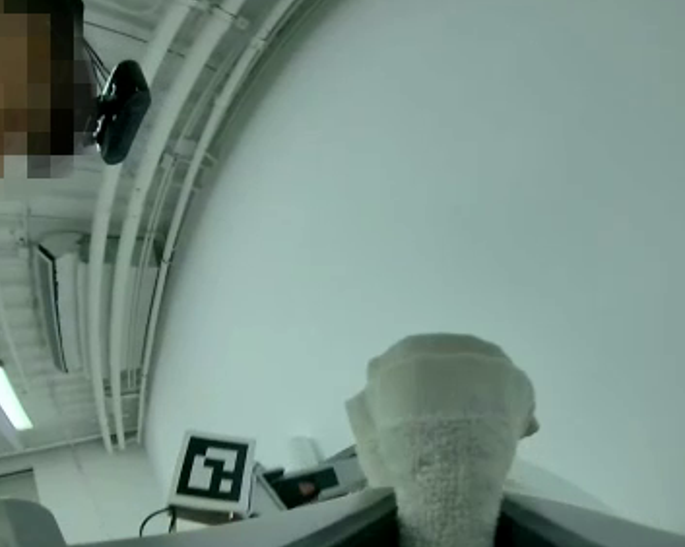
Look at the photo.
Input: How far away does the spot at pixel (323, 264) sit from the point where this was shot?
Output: roughly 82.7 cm
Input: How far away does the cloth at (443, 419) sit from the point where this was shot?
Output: roughly 7.4 cm
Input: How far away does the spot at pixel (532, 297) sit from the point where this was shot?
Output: roughly 42.0 cm
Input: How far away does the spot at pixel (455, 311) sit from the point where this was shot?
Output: roughly 52.5 cm
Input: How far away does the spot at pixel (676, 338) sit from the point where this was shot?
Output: roughly 23.8 cm
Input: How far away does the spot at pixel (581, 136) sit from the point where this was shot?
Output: roughly 39.7 cm
